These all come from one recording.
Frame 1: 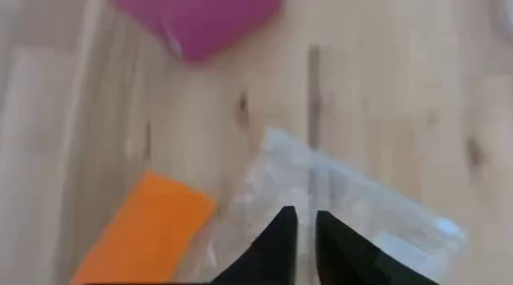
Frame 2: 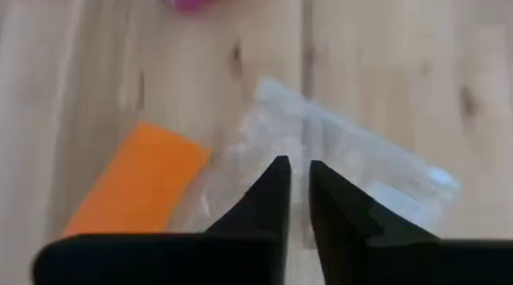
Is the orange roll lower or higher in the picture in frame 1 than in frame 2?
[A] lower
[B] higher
A
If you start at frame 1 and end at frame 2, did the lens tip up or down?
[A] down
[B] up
A
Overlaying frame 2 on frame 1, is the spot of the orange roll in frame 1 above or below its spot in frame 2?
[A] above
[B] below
B
